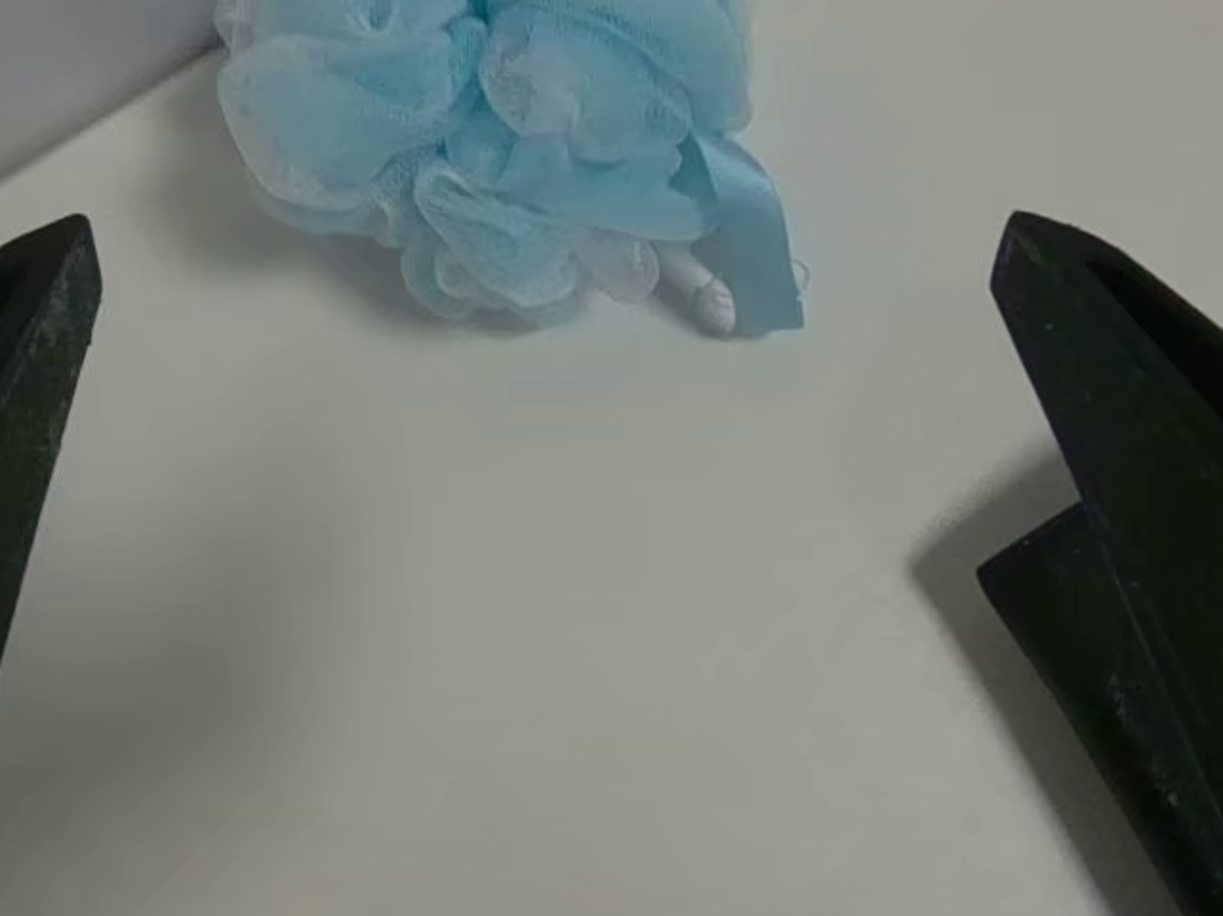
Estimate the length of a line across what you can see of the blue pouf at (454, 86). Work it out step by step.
Actual size ≈ 12.8 cm
Edges: (229, 130), (747, 30)
Apparent size = √((747 - 229)² + (130 - 30)²) = 528 px
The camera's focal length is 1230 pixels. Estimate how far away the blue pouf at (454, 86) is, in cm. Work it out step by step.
Distance = focal length · actual size / apparent size = 1230 · 12.8 / 528 = 29.8 cm
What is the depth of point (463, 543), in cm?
34.9
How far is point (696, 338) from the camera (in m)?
0.36
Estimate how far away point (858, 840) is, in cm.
31.1
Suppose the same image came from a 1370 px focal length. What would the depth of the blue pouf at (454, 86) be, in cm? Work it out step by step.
Distance = focal length · actual size / apparent size = 1370 · 12.8 / 528 = 33.2 cm
